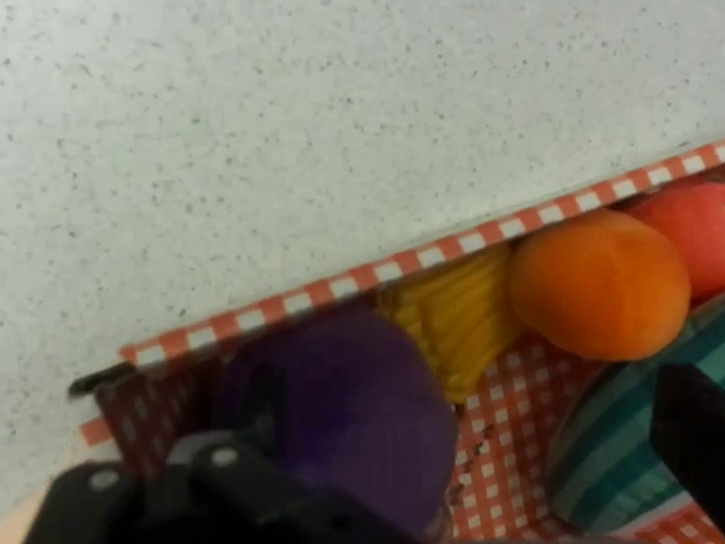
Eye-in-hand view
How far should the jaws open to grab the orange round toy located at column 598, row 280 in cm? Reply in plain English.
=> It's about 5.5 cm across.
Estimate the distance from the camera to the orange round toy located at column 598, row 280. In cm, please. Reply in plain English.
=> Close to 21.3 cm.
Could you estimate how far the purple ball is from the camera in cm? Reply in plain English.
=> That's 18.0 cm.
